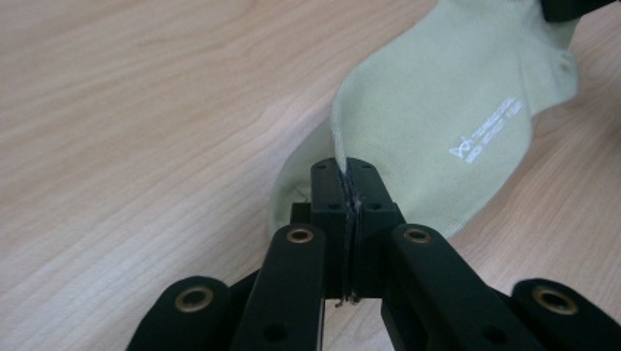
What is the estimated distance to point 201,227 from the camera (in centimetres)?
16.3

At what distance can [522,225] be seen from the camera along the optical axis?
0.186 meters

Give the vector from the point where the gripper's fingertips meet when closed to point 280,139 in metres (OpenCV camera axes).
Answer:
(-0.028, -0.030, 0.080)

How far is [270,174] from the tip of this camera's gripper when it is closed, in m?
0.076

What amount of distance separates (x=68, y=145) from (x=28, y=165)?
0.067ft

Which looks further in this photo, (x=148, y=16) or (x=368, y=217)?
(x=148, y=16)

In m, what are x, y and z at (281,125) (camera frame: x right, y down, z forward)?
(-0.018, -0.032, 0.199)

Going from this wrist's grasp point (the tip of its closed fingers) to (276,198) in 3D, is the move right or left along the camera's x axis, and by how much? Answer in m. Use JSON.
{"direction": "left", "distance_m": 0.028}

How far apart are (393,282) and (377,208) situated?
0.018 metres

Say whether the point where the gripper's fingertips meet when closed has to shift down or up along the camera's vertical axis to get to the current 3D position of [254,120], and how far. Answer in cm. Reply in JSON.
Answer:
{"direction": "up", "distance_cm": 4.2}

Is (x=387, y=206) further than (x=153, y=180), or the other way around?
(x=153, y=180)

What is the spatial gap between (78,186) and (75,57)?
0.097m

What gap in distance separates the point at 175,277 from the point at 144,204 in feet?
0.140

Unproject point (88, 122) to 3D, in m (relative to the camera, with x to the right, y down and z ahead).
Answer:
(-0.129, -0.031, 0.183)

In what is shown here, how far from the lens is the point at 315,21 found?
9.89 inches

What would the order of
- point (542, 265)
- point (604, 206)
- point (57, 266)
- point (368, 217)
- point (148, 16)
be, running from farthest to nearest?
1. point (148, 16)
2. point (604, 206)
3. point (542, 265)
4. point (57, 266)
5. point (368, 217)

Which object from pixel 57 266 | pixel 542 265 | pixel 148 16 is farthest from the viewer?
pixel 148 16

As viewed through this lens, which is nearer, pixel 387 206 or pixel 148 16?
pixel 387 206

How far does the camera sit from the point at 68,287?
142 millimetres

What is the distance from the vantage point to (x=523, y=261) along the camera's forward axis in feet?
0.570

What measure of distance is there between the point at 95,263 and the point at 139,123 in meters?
0.082

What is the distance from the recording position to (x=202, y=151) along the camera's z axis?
0.602 ft

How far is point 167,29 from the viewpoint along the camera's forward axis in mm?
227

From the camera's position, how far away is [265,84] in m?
0.213

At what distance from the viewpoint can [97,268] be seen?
0.484ft

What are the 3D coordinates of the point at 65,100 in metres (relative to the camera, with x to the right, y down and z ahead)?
(-0.147, -0.045, 0.188)

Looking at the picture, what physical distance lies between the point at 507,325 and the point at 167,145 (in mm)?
179
